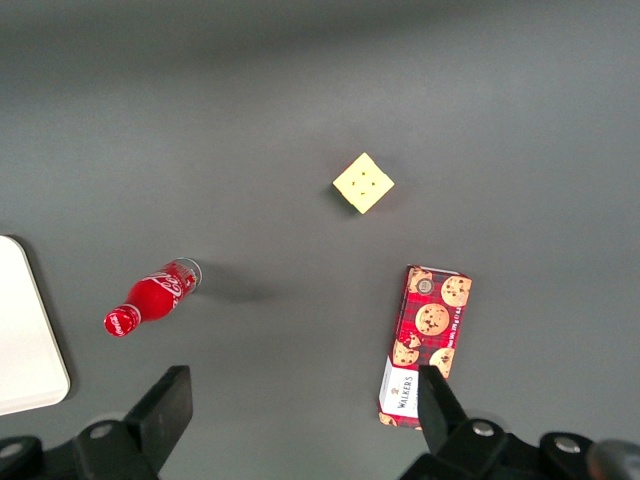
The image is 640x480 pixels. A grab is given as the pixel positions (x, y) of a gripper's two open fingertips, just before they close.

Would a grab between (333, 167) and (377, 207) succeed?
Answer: Yes

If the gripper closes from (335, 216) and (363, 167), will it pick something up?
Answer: No

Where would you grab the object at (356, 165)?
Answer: [[339, 203], [381, 163]]

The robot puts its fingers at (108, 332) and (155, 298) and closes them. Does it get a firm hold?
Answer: Yes

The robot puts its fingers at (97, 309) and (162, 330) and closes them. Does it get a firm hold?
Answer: Yes

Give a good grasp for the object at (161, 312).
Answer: [[105, 293], [161, 328]]

